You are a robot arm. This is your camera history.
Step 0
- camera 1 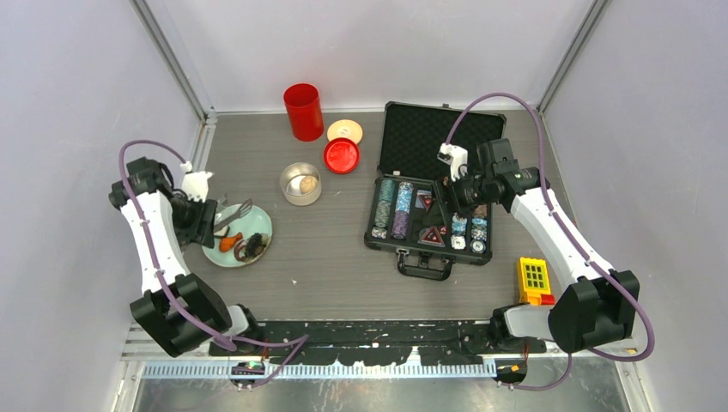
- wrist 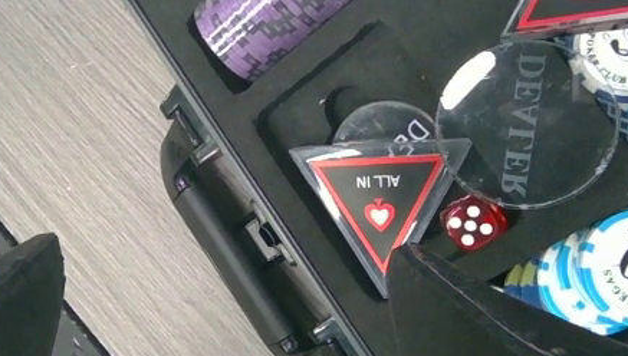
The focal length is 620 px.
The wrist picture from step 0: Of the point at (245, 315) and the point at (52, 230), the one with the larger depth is the point at (52, 230).
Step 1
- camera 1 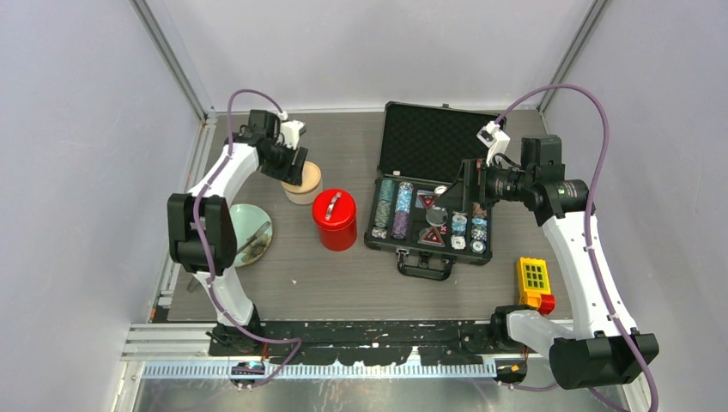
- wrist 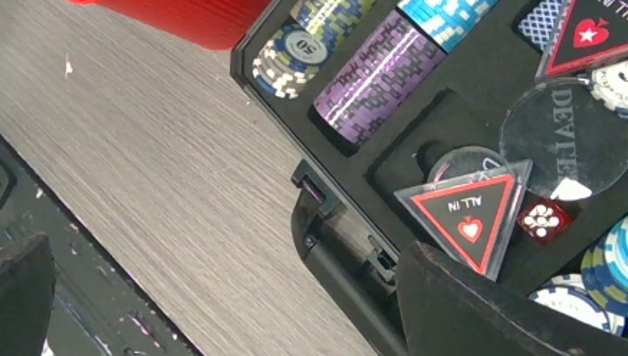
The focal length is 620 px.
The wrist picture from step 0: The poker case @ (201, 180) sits 30cm from the camera.
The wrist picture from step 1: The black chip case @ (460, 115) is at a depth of 34cm.
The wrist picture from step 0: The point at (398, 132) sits 26cm from the camera.
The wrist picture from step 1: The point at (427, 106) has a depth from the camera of 34cm.
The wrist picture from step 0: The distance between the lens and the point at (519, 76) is 22cm.
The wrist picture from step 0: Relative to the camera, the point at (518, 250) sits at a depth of 24cm.
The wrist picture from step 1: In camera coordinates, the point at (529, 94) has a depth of 31cm.
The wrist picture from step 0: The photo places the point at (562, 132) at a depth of 22cm.
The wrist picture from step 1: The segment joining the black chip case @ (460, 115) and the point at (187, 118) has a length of 22cm.
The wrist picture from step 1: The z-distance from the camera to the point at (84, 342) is 51cm.
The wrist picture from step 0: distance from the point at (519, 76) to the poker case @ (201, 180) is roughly 15cm
